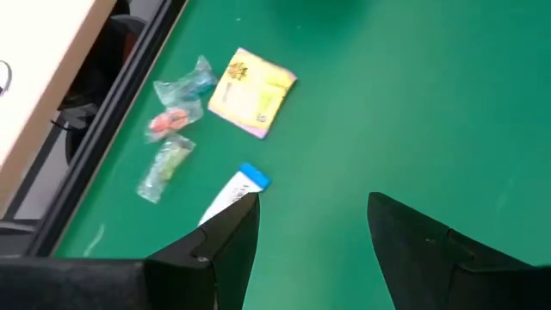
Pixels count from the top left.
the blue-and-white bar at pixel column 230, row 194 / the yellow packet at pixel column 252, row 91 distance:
11.7 centimetres
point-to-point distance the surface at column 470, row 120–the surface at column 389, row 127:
7.4 centimetres
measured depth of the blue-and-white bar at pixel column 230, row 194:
30.1 centimetres
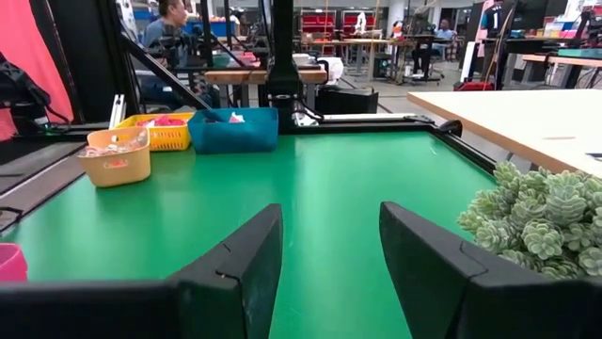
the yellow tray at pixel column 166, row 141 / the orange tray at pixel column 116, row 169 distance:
17.0 centimetres
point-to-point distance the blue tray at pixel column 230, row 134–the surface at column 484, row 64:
372.7 centimetres
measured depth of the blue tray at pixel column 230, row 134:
65.2 centimetres
